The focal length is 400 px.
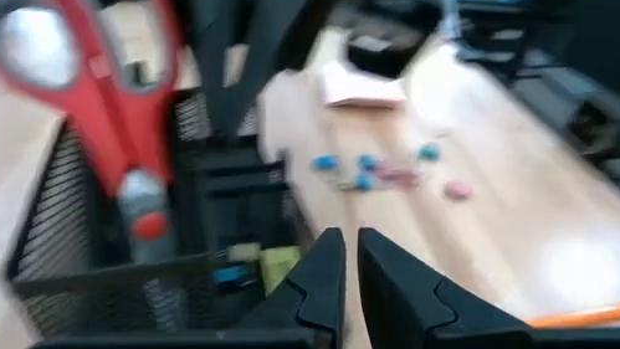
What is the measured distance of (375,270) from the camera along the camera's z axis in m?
0.083

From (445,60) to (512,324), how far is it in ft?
1.760

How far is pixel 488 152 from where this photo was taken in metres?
0.363

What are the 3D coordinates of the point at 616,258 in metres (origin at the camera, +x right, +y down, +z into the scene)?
(0.207, 0.057, 0.269)

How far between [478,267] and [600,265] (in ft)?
0.283

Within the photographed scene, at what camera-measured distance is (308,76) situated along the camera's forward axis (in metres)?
0.456

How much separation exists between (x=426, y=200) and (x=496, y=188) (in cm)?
6.6

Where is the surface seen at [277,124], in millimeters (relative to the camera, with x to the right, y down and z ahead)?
(-30, -46, 368)

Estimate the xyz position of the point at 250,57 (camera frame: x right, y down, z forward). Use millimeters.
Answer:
(-22, -44, 151)

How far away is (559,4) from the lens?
2.369 ft

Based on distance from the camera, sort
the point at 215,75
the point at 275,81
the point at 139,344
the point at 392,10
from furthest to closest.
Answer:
1. the point at 275,81
2. the point at 392,10
3. the point at 215,75
4. the point at 139,344

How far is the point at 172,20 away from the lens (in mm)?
154

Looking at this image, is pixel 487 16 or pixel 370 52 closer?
pixel 370 52

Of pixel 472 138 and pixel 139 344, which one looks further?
pixel 472 138

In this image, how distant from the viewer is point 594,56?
2.702m

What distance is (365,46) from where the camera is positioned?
205 mm

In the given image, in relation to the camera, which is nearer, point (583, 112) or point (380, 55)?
point (380, 55)

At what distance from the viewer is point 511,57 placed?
2.503 ft

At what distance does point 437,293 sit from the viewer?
6.8cm

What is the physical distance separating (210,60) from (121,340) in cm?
12.4

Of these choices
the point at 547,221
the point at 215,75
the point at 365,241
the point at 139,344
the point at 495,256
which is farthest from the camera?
the point at 547,221

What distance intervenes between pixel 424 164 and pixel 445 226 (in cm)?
7.3

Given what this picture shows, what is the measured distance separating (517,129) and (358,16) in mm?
286
